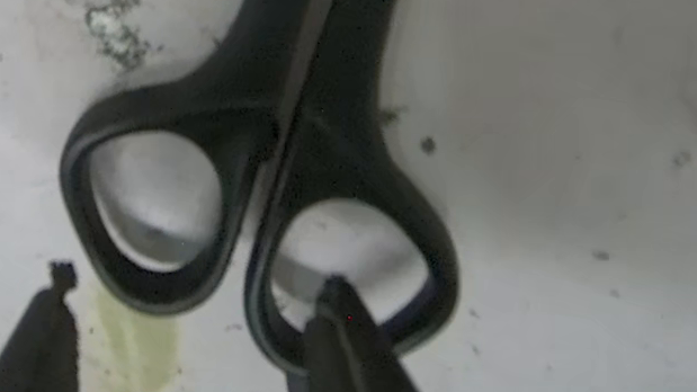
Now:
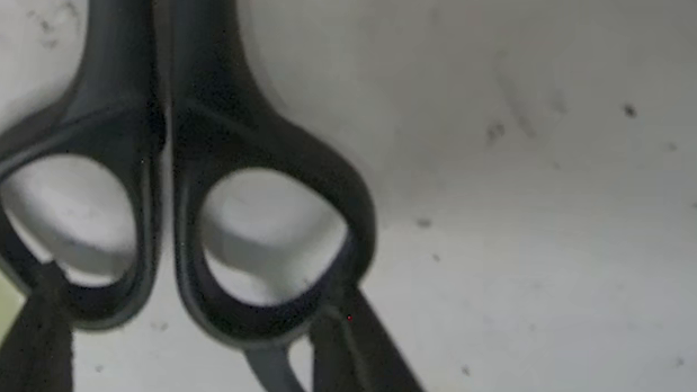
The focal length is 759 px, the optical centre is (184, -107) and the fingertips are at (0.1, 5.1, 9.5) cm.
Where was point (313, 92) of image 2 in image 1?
[468, 116]
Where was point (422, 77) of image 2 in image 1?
[598, 99]
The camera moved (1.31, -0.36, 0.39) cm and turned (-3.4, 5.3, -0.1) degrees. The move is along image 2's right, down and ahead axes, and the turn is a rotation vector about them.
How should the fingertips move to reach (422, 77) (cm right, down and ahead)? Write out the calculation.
Same point in image 1: (598, 99)
Lens distortion: small
Without the rotation = (598, 99) rotated by (3.4, -5.3, 0.1) degrees = (506, 44)
Parallax in x = 506 − 422 = 84 px
Pixels from centre = 506 − 184 = 322 px
Depth = (focal length × move right − pixels from centre × move ahead) / parallax = (759 × 1.31 − 322 × 0.39) / 84 = (994.29 − 125.58) / 84 = 868.71 / 84 = 10.3 cm
Right of the camera ≈ 3.2 cm
Down from the camera ≈ 2.3 cm
Offset = (right, down, depth) − fingertips = (3.2, 2.3, 10.3) − (0.1, 5.1, 9.5) = (3.1, -2.8, 0.8) cm
Between the fingers? no
